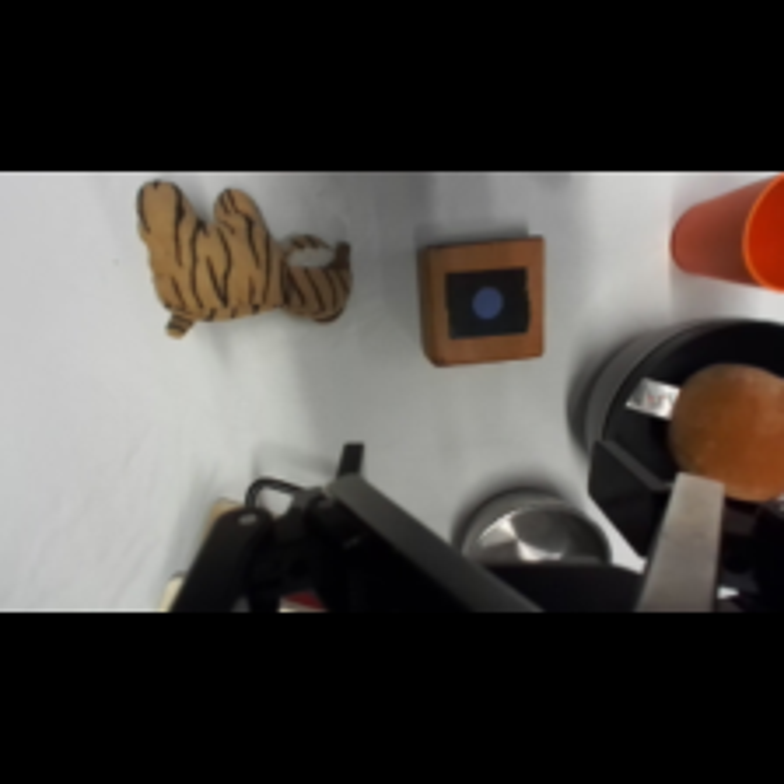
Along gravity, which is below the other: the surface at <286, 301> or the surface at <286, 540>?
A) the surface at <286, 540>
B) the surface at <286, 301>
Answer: B
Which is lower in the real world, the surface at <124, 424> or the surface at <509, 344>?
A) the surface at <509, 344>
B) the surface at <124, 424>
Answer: B
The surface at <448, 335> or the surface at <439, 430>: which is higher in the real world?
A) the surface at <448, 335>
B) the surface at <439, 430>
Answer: A
